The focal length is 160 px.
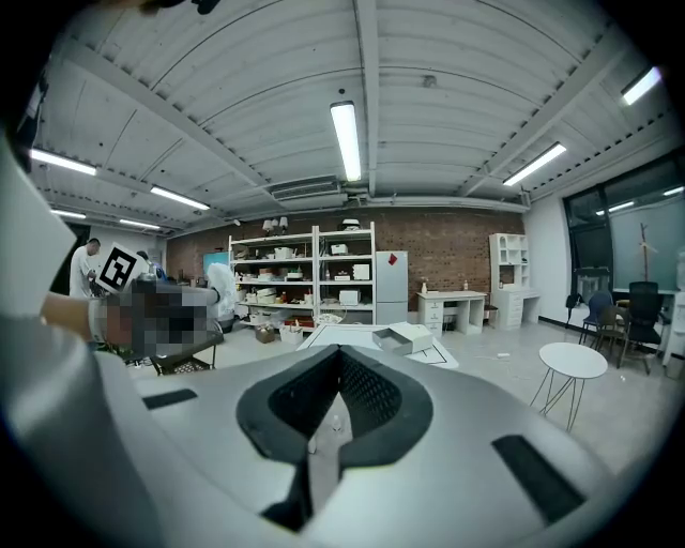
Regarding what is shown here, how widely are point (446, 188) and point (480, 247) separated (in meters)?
1.452

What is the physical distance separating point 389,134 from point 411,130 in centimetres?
28.4

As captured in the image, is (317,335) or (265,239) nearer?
(317,335)

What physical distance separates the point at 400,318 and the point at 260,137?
335.1 centimetres

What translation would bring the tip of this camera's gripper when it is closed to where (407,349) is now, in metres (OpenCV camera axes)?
(0.335, 0.355, 0.624)

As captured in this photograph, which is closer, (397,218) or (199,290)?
(199,290)

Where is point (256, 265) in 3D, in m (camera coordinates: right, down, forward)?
(-1.991, -0.055, 3.507)

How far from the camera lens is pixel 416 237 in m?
3.094

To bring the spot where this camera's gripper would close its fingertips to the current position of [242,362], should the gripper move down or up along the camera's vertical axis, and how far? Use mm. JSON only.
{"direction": "down", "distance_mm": 1257}

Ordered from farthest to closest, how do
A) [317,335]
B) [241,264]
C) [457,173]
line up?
[241,264] → [457,173] → [317,335]

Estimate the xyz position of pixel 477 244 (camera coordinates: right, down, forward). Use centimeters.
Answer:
(291.8, -51.1, 285.6)

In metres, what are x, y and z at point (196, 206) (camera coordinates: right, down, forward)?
(-2.799, -1.200, 2.371)

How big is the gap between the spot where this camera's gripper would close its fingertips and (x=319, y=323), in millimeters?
2297

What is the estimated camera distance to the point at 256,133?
1.502 m

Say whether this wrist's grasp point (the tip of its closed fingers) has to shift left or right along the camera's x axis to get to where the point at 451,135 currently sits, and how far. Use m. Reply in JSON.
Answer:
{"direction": "right", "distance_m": 1.399}

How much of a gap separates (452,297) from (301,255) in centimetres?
284.7

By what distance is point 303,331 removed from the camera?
2815 millimetres

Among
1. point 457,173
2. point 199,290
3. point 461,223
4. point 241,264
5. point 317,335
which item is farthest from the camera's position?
point 241,264

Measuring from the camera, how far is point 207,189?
2.520 metres

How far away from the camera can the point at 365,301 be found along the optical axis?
2924mm

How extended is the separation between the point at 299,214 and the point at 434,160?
2.860 m

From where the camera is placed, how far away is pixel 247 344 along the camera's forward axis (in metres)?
2.400

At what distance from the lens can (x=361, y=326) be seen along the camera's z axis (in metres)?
1.219

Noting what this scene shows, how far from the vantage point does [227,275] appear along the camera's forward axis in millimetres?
239

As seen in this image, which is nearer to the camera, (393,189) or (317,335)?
(317,335)

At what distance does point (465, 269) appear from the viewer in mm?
2912

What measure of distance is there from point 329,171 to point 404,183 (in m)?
1.477
